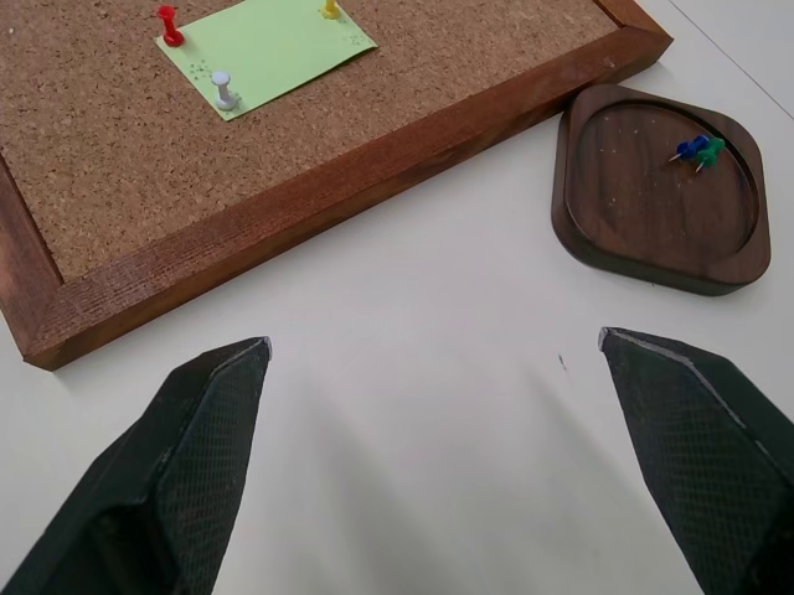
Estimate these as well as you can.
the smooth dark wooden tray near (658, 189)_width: 9.1 cm
